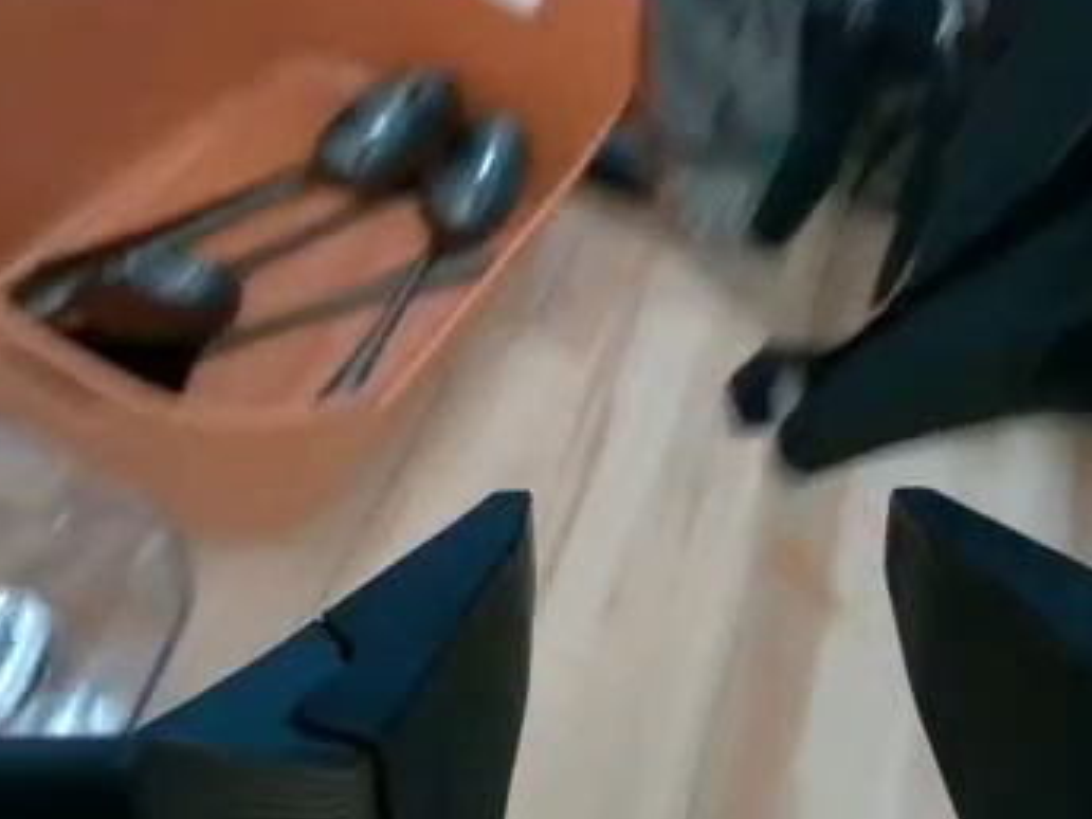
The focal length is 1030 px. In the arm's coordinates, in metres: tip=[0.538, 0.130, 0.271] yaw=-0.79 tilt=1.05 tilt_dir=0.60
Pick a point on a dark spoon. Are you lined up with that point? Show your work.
Dark spoon: pixel (471, 195)
Where the gripper would land, going straight down: below the picture
Gap right in the picture ≈ -0.008 m
Gap up in the picture ≈ 0.295 m
Picture right, in the arm's axes = (cos(yaw), sin(yaw)) = (cos(-0.79), sin(-0.79)) = (0.704, -0.710)
Picture up, in the arm's axes = (-sin(yaw), cos(yaw)) = (0.710, 0.704)
Move = gap right * picture right + gap up * picture up = -0.008 * (0.704, -0.710) + 0.295 * (0.710, 0.704) = (0.204, 0.213) m
Goal = tip + move = (0.538, 0.130) + (0.204, 0.213) = (0.742, 0.343) m
Length of the move = sqrt(0.204^2 + 0.213^2) = 0.295 m
Lined up (within 0.02 m)? 0.295 >= 0.02, so no
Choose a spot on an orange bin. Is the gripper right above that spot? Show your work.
Orange bin: pixel (125, 68)
Where the gripper would land, going straight down: below the picture
Gap right in the picture ≈ -0.152 m
Gap up in the picture ≈ 0.290 m
Picture right, in the arm's axes = (cos(yaw), sin(yaw)) = (cos(-0.79), sin(-0.79)) = (0.704, -0.710)
Picture up, in the arm's axes = (-sin(yaw), cos(yaw)) = (0.710, 0.704)
Move = gap right * picture right + gap up * picture up = -0.152 * (0.704, -0.710) + 0.290 * (0.710, 0.704) = (0.099, 0.312) m
Goal = tip + move = (0.538, 0.130) + (0.099, 0.312) = (0.637, 0.442) m
Length of the move = sqrt(0.099^2 + 0.312^2) = 0.327 m
Lined up (within 0.02 m)? 0.327 >= 0.02, so no
